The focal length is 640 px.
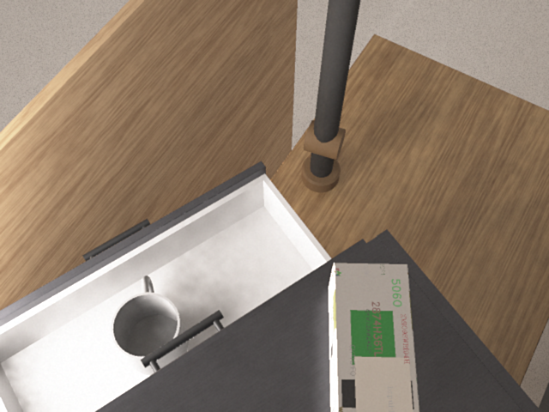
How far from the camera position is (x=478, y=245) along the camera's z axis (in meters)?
1.218

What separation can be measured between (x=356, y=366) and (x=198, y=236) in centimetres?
41.3

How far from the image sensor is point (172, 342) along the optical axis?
0.709 meters

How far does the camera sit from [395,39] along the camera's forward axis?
251.2 centimetres

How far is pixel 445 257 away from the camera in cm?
120.6

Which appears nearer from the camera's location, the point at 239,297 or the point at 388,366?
the point at 388,366

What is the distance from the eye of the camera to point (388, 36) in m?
2.518

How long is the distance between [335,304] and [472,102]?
3.013 feet

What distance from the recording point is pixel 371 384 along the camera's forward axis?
561 millimetres

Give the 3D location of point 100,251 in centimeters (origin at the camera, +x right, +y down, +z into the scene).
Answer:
(-24.1, 6.3, 88.9)

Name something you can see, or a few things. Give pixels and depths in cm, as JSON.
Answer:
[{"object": "mug", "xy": [147, 327], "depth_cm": 88.5}]

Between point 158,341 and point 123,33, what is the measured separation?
0.464m

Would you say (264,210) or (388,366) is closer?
(388,366)

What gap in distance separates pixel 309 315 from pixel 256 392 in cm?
9.5

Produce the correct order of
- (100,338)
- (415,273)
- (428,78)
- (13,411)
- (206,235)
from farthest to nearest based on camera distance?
(428,78)
(206,235)
(100,338)
(13,411)
(415,273)

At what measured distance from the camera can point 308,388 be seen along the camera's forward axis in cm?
62.7

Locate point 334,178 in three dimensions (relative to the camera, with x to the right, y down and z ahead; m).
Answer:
(0.116, -0.054, 1.248)

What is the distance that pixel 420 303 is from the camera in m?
0.668
